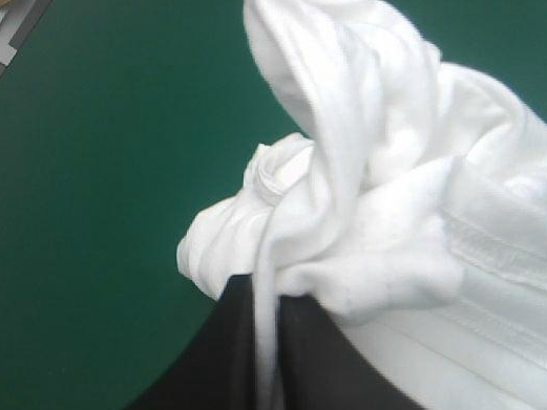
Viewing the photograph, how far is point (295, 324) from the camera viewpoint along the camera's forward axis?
0.311 feet

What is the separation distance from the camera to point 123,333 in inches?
14.02

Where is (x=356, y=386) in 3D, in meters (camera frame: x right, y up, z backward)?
(0.012, -0.026, -0.076)

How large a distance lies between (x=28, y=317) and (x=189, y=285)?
0.151m

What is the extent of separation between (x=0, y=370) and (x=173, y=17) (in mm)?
333

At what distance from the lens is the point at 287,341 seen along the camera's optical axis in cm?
9.2

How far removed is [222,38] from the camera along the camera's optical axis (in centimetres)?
43.5

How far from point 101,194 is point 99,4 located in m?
0.249

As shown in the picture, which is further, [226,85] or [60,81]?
[60,81]

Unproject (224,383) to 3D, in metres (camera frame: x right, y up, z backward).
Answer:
(-0.007, -0.026, -0.077)

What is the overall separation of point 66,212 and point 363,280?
0.382 metres

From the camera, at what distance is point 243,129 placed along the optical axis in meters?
0.382

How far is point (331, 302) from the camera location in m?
0.108

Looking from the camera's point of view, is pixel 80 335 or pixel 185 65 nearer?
pixel 80 335

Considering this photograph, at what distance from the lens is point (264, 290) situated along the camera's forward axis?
0.342 ft

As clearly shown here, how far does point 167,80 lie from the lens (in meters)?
0.447
